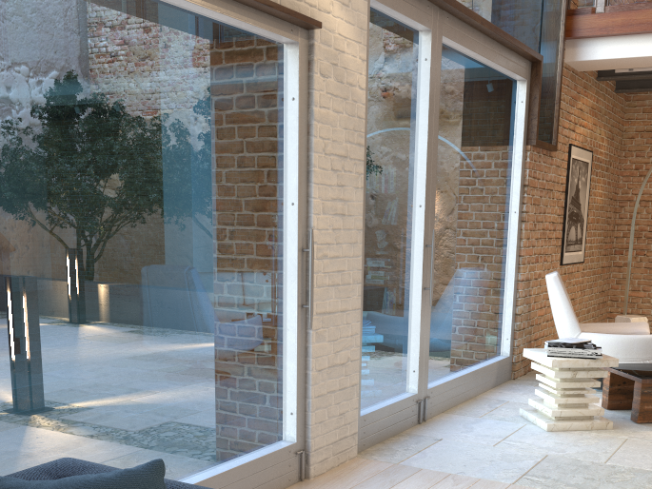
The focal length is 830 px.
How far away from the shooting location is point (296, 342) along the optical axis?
4.28 m

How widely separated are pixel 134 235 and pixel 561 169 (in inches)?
227

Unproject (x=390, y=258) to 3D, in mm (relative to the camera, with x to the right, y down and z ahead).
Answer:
(410, 90, 5319)

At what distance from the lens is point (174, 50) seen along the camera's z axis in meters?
3.56

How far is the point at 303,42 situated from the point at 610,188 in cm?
690

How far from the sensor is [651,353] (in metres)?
6.59

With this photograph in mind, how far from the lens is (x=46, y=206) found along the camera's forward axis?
2991 mm

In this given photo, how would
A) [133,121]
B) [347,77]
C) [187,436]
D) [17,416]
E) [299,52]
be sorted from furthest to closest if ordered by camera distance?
1. [347,77]
2. [299,52]
3. [187,436]
4. [133,121]
5. [17,416]

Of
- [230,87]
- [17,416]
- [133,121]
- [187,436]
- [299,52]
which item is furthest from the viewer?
[299,52]

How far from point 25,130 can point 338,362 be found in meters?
2.22

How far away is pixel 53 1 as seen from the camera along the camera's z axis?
3.04 m

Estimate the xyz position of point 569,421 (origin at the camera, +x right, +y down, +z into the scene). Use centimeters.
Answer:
(168, 121, 555)

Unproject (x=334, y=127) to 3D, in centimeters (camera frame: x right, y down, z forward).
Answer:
(5, -58, 448)

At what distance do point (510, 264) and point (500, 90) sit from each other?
4.77 feet

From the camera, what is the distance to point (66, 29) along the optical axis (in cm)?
309

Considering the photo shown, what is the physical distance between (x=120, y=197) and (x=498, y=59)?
13.5ft

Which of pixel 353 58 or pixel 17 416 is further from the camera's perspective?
pixel 353 58

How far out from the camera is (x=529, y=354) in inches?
230

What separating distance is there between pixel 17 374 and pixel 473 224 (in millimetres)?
4332

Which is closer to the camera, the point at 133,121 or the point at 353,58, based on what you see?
the point at 133,121

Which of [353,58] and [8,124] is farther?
[353,58]

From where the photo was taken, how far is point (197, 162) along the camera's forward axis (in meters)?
3.69

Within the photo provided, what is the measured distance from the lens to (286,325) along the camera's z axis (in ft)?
14.1
